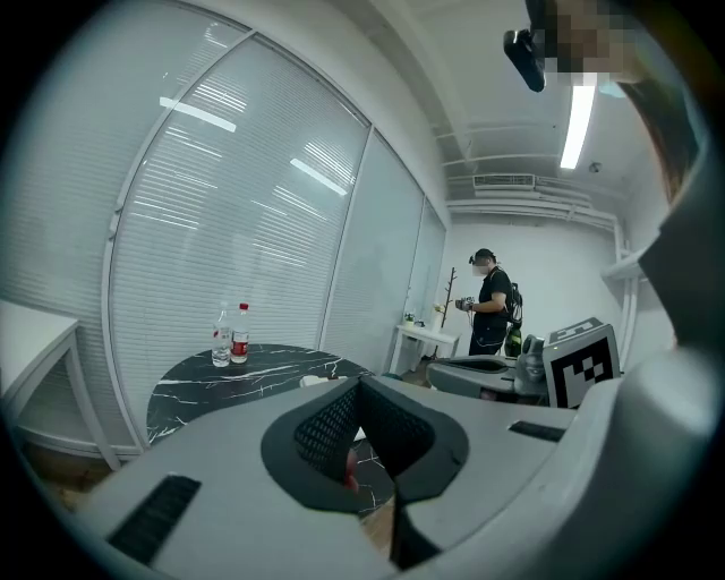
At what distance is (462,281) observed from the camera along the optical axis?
8.648 ft

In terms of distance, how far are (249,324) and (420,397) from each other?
88.9 centimetres

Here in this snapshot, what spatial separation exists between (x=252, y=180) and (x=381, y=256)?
105.3 centimetres

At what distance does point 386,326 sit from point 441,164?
101.00 inches

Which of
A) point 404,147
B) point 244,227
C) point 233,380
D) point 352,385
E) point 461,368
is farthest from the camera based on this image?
point 404,147

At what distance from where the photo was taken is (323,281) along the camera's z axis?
1.03 m

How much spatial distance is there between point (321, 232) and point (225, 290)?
585mm

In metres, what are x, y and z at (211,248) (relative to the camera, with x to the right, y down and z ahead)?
(-0.627, -0.171, 0.560)

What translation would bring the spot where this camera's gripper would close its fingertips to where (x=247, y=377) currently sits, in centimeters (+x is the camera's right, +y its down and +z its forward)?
(-39.3, 24.1, 36.0)

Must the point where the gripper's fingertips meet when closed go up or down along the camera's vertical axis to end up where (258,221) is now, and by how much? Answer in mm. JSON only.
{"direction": "up", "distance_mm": 370}

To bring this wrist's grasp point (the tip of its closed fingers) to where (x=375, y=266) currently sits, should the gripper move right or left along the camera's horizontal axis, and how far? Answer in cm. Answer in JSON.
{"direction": "right", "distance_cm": 9.4}

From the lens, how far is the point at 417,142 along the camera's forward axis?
1.57 m

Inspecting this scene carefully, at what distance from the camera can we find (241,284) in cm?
68.5

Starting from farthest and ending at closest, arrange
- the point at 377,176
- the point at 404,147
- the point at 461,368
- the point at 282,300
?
the point at 404,147 > the point at 377,176 > the point at 282,300 > the point at 461,368

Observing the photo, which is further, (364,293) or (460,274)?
(460,274)

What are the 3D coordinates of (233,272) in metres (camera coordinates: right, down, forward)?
(-0.571, -0.077, 0.650)

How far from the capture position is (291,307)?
0.90m

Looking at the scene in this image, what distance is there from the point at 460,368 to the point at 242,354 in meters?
0.69

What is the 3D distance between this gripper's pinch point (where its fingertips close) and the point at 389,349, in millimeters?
1821

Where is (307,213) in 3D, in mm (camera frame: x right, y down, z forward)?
(-302, -417, 863)

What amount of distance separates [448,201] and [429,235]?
991mm

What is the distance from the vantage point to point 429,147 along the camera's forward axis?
1829 mm

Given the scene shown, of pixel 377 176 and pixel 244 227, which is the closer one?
pixel 244 227

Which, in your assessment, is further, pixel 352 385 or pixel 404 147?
pixel 404 147

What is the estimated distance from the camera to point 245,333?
0.55 meters

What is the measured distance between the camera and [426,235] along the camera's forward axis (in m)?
2.07

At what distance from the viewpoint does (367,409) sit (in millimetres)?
91
